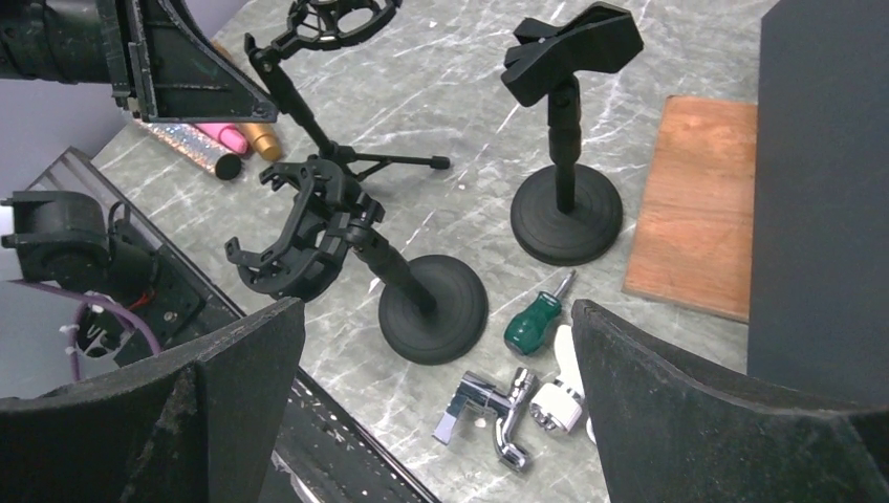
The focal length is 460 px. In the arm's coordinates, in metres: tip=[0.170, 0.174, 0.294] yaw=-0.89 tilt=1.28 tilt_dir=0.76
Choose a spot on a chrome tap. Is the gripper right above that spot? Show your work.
Chrome tap: pixel (476, 395)
Where the gripper would land: (522, 390)
Error right in the picture ≈ -0.039 m
Error up in the picture ≈ -0.004 m
Picture right, in the arm's axes = (cos(yaw), sin(yaw)) = (cos(-0.89), sin(-0.89)) = (0.629, -0.777)
Picture up, in the arm's axes = (-sin(yaw), cos(yaw)) = (0.777, 0.629)
Move = error right × picture right + error up × picture up = -0.039 × (0.629, -0.777) + (-0.004) × (0.777, 0.629) = (-0.028, 0.028) m
New position = tip + move = (0.170, 0.174) + (-0.028, 0.028) = (0.142, 0.202) m
Distance to move = √((-0.028)² + 0.028²) = 0.040 m
Lined up (within 0.02 m)? 0.040 ≥ 0.02, so no
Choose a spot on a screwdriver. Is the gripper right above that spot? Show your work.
Screwdriver: pixel (526, 330)
Where the gripper would land: (522, 390)
Error right in the picture ≈ 0.008 m
Error up in the picture ≈ 0.049 m
Picture right, in the arm's axes = (cos(yaw), sin(yaw)) = (cos(-0.89), sin(-0.89)) = (0.629, -0.777)
Picture up, in the arm's axes = (-sin(yaw), cos(yaw)) = (0.777, 0.629)
Move = error right × picture right + error up × picture up = 0.008 × (0.629, -0.777) + 0.049 × (0.777, 0.629) = (0.043, 0.025) m
New position = tip + move = (0.170, 0.174) + (0.043, 0.025) = (0.213, 0.199) m
Distance to move = √(0.043² + 0.025²) = 0.050 m
Lined up (within 0.02 m)? 0.050 ≥ 0.02, so no
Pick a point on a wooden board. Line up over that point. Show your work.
Wooden board: pixel (690, 257)
Where the gripper would land: (522, 390)
Error right in the picture ≈ 0.156 m
Error up in the picture ≈ 0.112 m
Picture right, in the arm's axes = (cos(yaw), sin(yaw)) = (cos(-0.89), sin(-0.89)) = (0.629, -0.777)
Picture up, in the arm's axes = (-sin(yaw), cos(yaw)) = (0.777, 0.629)
Move = error right × picture right + error up × picture up = 0.156 × (0.629, -0.777) + 0.112 × (0.777, 0.629) = (0.185, -0.051) m
New position = tip + move = (0.170, 0.174) + (0.185, -0.051) = (0.355, 0.123) m
Distance to move = √(0.185² + (-0.051)²) = 0.192 m
Lined up before the move (within 0.02 m)? 0.192 ≥ 0.02, so no
